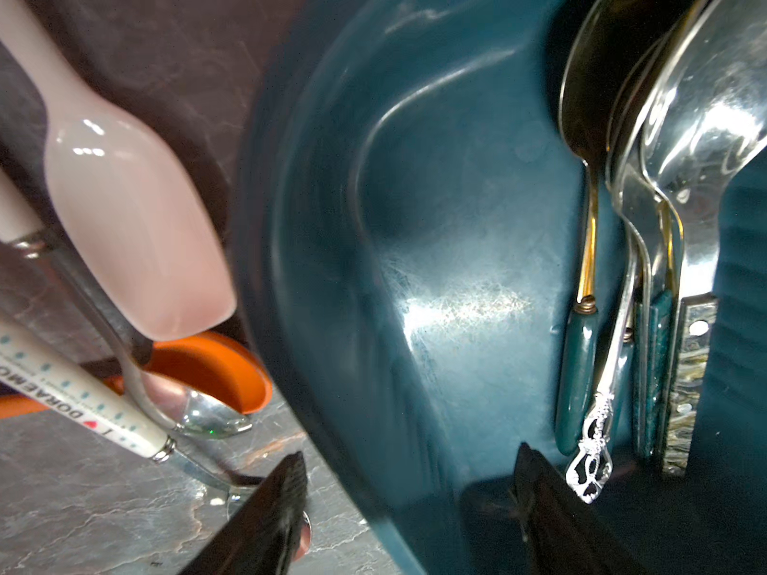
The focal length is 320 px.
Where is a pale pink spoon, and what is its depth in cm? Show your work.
Location: (130, 199)
Edge pixels: (47, 187), (151, 130)
Span in pixels = √((151 - 47)² + (187 - 130)²) = 119 px
Real span ≈ 3.2 cm
Distance from the camera = focal length · real span / span in pixels = 320 · 3.2 / 119 = 8.6 cm
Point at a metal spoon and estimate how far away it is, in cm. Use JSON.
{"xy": [210, 423], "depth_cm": 12.5}
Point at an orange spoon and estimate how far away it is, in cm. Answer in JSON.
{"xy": [215, 368], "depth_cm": 11.4}
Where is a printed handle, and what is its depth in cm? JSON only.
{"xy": [55, 393], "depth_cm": 9.9}
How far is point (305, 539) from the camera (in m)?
0.16
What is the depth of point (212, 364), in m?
0.11
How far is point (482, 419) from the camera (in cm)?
16.2
